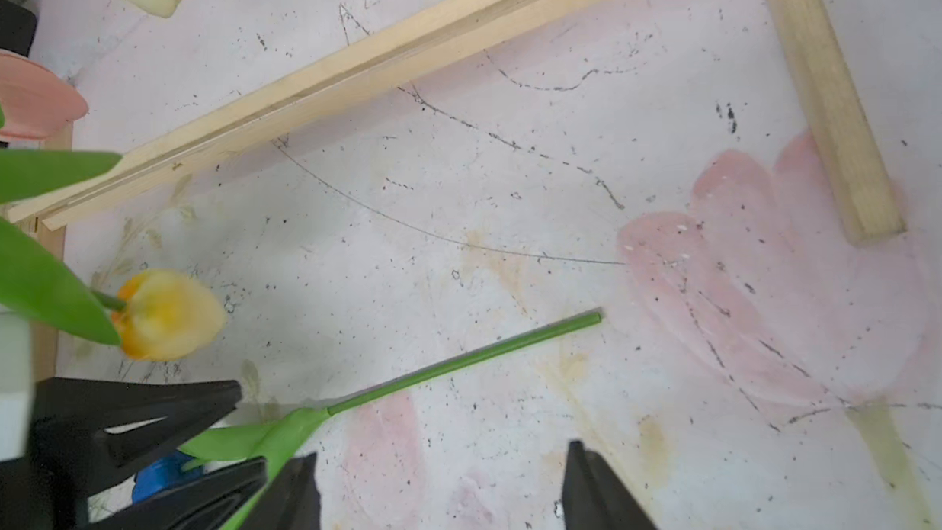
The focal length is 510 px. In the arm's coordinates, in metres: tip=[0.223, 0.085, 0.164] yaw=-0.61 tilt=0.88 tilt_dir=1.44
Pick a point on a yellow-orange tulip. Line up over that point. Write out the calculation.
Yellow-orange tulip: at (167, 313)
Going straight down, the gripper lands at: (612, 409)
Offset right in the picture: about -0.142 m
Offset up in the picture: about 0.035 m
Picture right, in the arm's axes = (cos(yaw), sin(yaw)) = (cos(-0.61), sin(-0.61)) = (0.820, -0.573)
Picture up, in the arm's axes = (-sin(yaw), cos(yaw)) = (0.573, 0.820)
Move = offset right * picture right + offset up * picture up = -0.142 * (0.820, -0.573) + 0.035 * (0.573, 0.820) = (-0.096, 0.110) m
Target = tip + move = (0.223, 0.085) + (-0.096, 0.110) = (0.127, 0.195) m
Distance to move = sqrt((-0.096)^2 + 0.110^2) = 0.146 m
Lined up before the move (within 0.02 m)? 0.146 >= 0.02, so no
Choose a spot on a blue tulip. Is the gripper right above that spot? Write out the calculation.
Blue tulip: at (464, 361)
Going straight down, the gripper lands at: (612, 409)
Offset right in the picture: about -0.071 m
Offset up in the picture: about 0.018 m
Picture right, in the arm's axes = (cos(yaw), sin(yaw)) = (cos(-0.61), sin(-0.61)) = (0.820, -0.573)
Picture up, in the arm's axes = (-sin(yaw), cos(yaw)) = (0.573, 0.820)
Move = offset right * picture right + offset up * picture up = -0.071 * (0.820, -0.573) + 0.018 * (0.573, 0.820) = (-0.048, 0.055) m
Target = tip + move = (0.223, 0.085) + (-0.048, 0.055) = (0.175, 0.140) m
Distance to move = sqrt((-0.048)^2 + 0.055^2) = 0.073 m
Lined up (within 0.02 m)? 0.073 >= 0.02, so no
